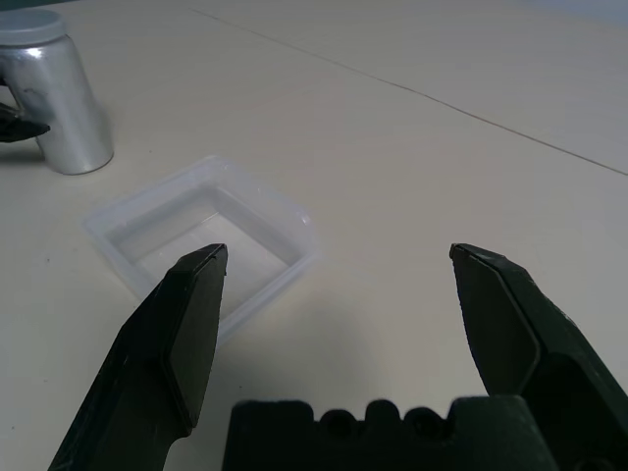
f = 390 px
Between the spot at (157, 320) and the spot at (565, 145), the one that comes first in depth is the spot at (157, 320).
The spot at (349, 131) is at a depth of four hundred fourteen millimetres.
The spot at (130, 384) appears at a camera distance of seventy millimetres.
